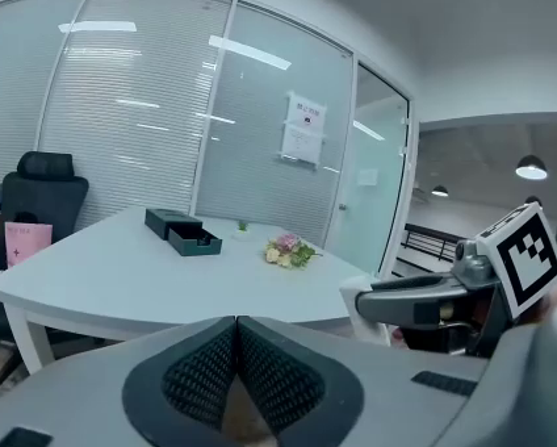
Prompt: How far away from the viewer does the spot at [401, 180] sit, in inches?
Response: 85.5 in.

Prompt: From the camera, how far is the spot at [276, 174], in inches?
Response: 55.9 in.

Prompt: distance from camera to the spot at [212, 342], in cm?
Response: 7.5 cm.

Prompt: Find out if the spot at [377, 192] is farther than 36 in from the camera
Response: Yes.

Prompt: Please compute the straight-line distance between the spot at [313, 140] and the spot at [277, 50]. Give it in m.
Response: 0.747 m.

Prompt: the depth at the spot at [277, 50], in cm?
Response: 124.1 cm.

